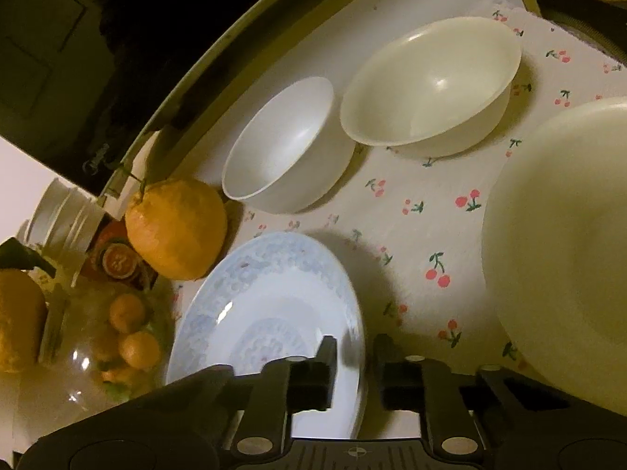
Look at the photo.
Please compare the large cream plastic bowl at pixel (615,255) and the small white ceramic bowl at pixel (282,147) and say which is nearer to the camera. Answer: large cream plastic bowl
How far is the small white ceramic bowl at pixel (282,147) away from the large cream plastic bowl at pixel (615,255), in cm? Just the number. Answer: 25.9
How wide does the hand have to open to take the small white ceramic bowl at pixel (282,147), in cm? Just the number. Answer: 8.6
